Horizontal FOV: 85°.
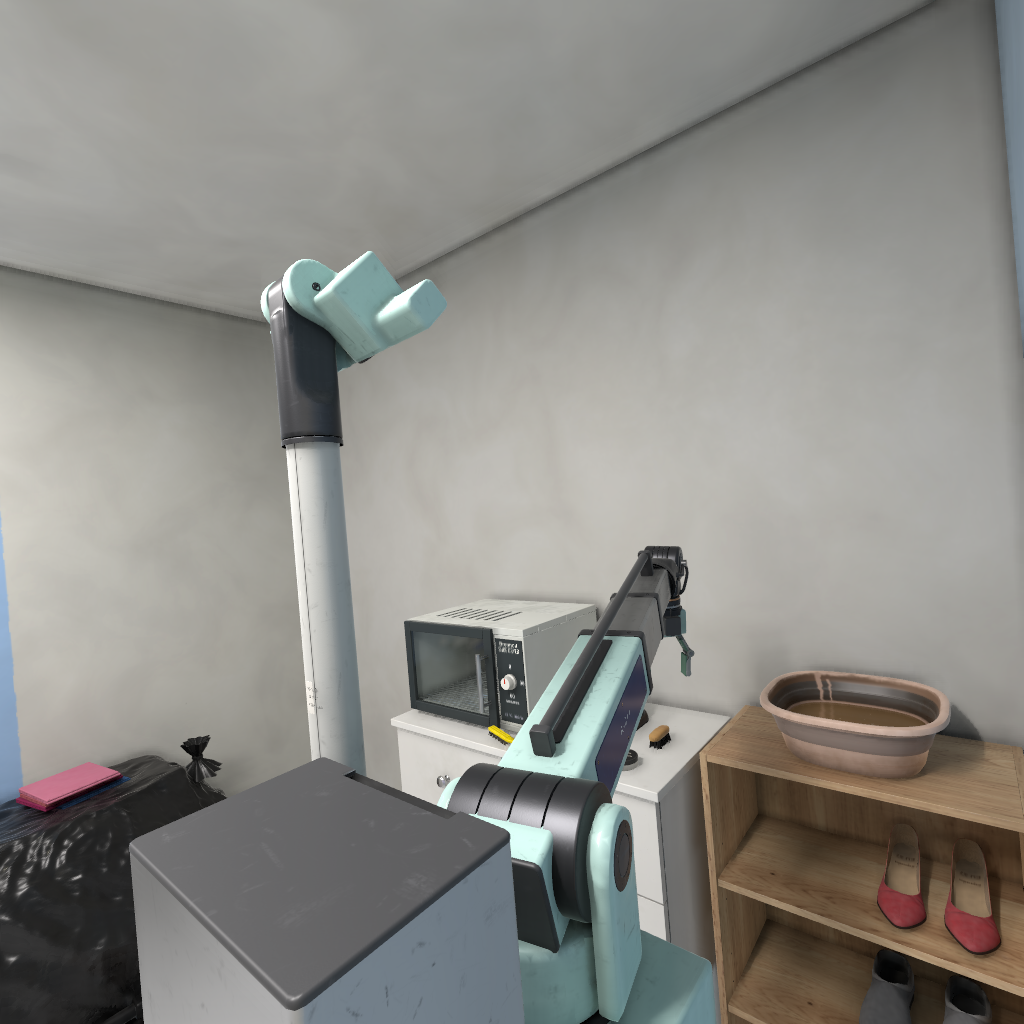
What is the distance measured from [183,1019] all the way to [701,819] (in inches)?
52.04

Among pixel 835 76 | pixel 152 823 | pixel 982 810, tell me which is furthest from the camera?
pixel 152 823

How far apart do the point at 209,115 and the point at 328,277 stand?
3.968ft

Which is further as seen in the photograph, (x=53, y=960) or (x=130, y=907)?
(x=130, y=907)

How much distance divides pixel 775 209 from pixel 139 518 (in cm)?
246.7

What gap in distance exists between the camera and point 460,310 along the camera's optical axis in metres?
2.12

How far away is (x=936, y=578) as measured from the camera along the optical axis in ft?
4.06

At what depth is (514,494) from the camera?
2.00 metres

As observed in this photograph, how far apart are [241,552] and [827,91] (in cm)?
263.1

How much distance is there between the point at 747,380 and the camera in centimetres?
147.1

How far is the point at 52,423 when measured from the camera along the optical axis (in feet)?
6.72

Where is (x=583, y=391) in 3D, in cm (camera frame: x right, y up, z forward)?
(23.2, 39.0, 179.2)

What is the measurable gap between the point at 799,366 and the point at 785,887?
1.21 metres

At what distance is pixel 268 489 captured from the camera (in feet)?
8.74

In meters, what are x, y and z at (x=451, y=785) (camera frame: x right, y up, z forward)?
(-0.062, -0.280, 0.566)

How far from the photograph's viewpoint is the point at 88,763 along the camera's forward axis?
200.9 centimetres

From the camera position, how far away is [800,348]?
1.39m

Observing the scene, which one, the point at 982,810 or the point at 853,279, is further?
the point at 853,279

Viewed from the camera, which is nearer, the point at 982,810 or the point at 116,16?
the point at 982,810

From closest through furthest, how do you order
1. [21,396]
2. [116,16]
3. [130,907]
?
[116,16], [130,907], [21,396]

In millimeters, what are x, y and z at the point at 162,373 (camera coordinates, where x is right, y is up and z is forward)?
(-1479, 586, 2341)

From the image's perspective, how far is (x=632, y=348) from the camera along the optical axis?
5.497 feet

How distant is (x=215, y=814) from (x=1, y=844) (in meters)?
1.90
